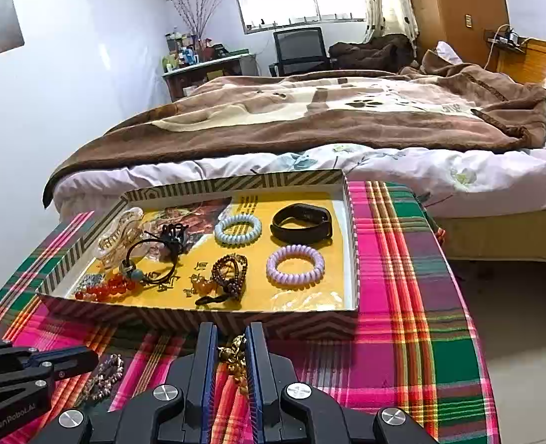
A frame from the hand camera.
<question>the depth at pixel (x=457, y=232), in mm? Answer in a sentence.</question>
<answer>I'd say 602 millimeters.</answer>
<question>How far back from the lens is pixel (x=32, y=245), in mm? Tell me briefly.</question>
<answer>Approximately 1199 millimeters.</answer>
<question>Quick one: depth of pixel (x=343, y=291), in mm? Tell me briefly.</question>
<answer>253 millimeters or so.</answer>
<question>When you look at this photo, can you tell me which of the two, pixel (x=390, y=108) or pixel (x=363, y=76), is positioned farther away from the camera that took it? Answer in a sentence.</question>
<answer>I'd go with pixel (x=363, y=76).</answer>
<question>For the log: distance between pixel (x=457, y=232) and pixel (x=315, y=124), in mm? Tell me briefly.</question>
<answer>Roughly 479 millimeters.</answer>
